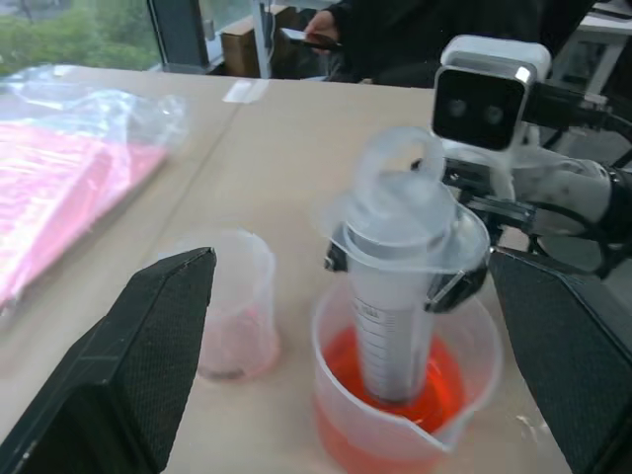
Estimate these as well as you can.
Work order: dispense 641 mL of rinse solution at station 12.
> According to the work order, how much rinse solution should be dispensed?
641 mL
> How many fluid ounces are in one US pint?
One US pint is 16 US fluid ounces.
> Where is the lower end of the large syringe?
In the beaker of red liquid
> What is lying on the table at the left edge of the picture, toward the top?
It is a clear plastic bag with something pink in it.
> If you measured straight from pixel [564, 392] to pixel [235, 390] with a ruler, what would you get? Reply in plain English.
Straight line: 22.5 cm.
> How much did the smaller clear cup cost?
The photo doesn't show what the cup cost, so I can't tell.
